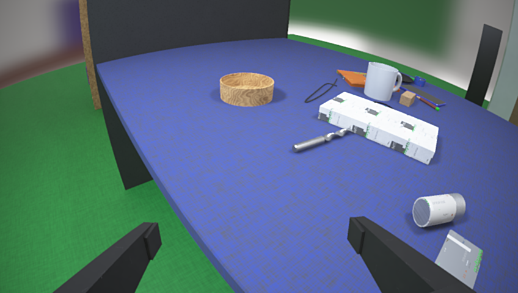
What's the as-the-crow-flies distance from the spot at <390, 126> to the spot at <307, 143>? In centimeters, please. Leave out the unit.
15.6
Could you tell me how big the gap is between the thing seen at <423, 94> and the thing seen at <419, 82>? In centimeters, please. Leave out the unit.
6.8
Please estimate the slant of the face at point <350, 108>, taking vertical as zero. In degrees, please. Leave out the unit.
90
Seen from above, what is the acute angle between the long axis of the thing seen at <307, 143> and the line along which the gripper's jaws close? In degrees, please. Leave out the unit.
30
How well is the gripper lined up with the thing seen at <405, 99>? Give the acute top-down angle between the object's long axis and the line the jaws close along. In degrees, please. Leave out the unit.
43
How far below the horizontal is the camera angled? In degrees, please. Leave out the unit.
32
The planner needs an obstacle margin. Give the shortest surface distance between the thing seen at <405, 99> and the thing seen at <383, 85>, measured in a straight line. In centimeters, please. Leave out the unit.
1.9
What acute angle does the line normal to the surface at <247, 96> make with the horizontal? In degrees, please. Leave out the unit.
1
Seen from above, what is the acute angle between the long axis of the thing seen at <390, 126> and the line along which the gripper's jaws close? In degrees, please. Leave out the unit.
42
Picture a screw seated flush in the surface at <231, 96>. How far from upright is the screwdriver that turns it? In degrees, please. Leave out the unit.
88
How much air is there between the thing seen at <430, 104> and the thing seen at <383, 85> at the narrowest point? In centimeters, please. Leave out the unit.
8.6
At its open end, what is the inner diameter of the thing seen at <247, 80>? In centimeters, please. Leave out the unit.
10.3
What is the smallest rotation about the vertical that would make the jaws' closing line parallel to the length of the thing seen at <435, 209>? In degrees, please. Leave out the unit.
1
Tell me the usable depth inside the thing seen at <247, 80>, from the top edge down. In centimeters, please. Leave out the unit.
2.9
